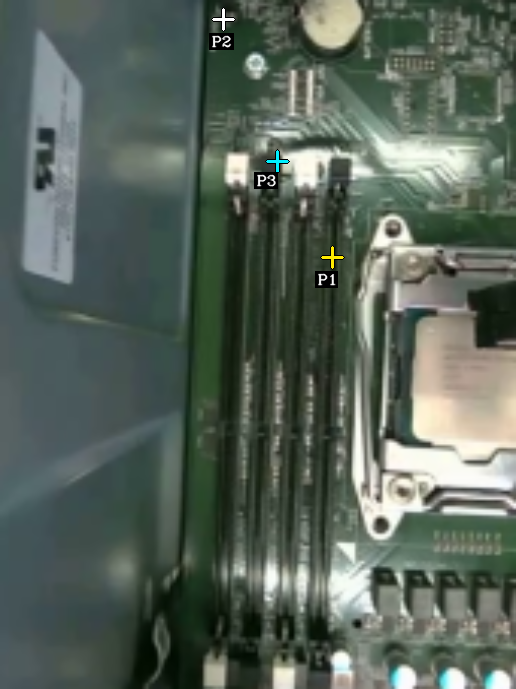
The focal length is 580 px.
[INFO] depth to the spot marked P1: 18.5 cm
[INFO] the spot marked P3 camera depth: 17.2 cm
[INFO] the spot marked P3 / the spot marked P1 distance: 3.4 cm
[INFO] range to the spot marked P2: 19.2 cm
